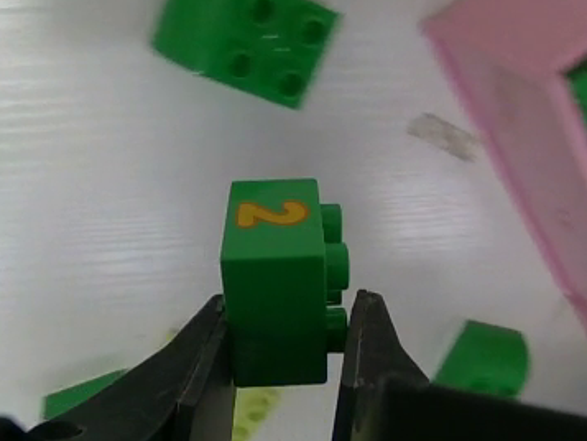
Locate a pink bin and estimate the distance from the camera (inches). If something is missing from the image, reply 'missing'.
(x=530, y=137), 7.6 in
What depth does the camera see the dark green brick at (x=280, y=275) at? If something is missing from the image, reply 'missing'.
4.7 in
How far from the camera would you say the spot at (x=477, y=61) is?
7.5 in
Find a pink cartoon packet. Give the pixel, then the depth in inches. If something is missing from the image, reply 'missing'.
missing
